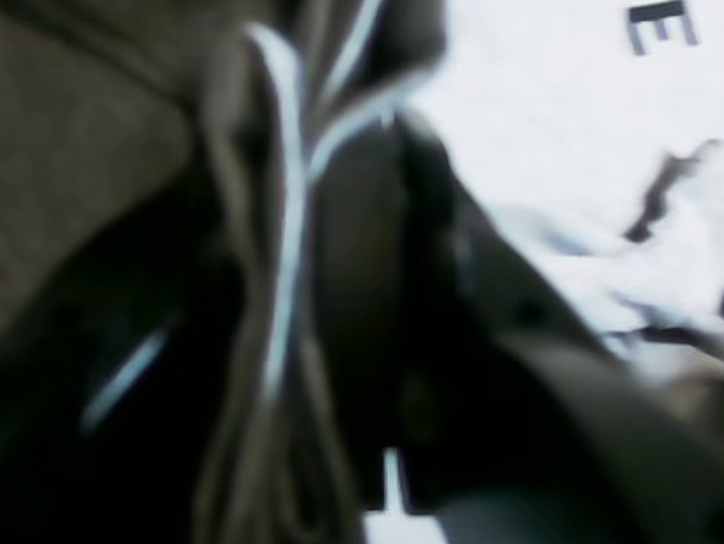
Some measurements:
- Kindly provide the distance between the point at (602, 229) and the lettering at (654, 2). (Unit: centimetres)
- 10.0 centimetres
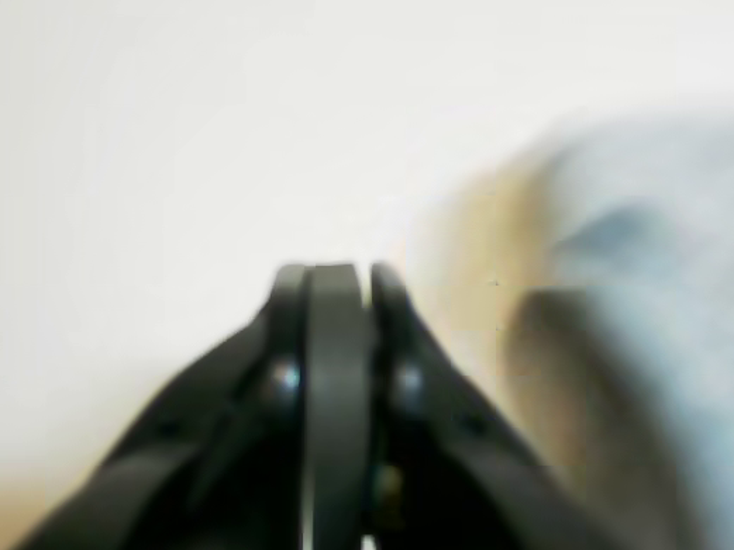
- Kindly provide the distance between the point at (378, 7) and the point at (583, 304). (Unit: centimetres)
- 9.6 centimetres
